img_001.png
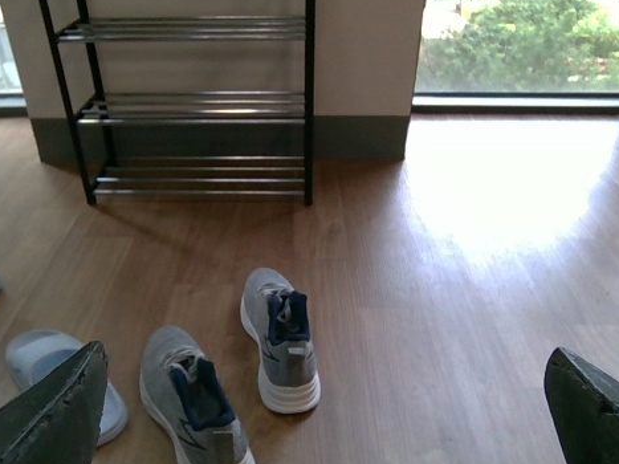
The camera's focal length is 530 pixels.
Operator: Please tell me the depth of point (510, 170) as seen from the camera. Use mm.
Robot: about 1407 mm
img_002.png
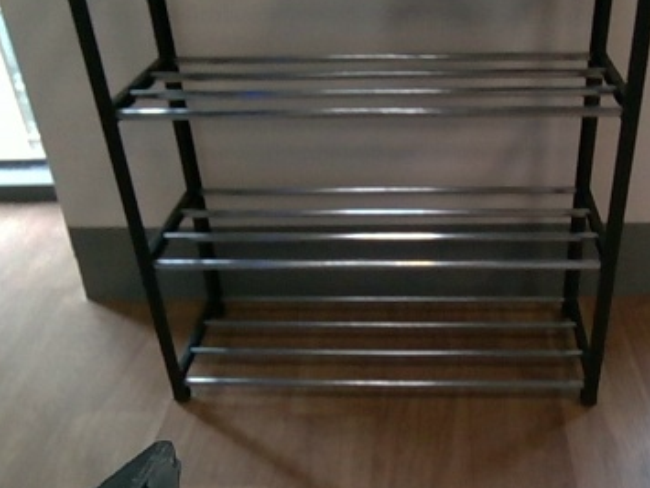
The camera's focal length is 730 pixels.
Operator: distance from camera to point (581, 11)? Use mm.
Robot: about 838 mm
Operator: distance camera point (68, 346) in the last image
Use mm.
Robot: about 1063 mm
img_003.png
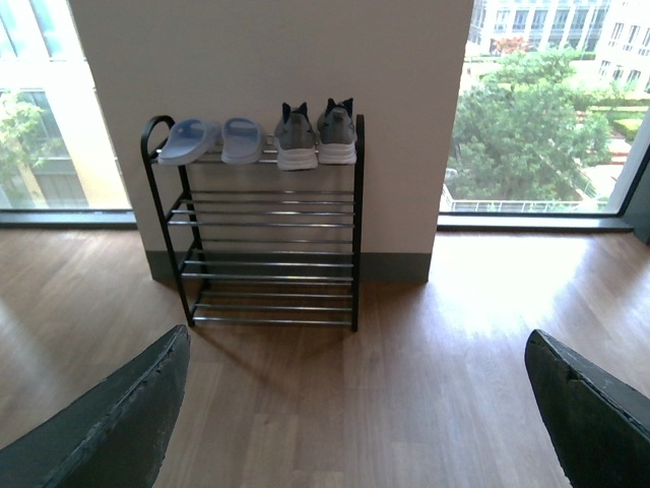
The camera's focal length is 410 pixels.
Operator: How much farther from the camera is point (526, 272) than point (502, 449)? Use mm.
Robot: about 540 mm
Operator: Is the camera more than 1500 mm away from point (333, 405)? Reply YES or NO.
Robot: NO
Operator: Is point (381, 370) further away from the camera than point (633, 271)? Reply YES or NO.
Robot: NO
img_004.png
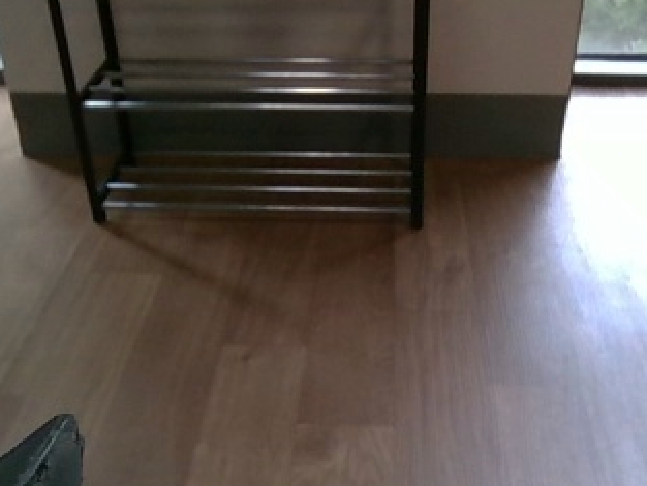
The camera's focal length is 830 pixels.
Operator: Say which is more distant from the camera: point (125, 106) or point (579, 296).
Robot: point (125, 106)
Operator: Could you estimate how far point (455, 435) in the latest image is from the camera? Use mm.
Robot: about 840 mm
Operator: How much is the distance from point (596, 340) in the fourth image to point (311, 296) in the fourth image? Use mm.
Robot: about 353 mm
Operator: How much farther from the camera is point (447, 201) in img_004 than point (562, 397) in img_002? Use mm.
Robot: 377 mm
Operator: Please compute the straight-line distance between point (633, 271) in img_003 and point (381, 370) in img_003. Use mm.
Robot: about 1021 mm
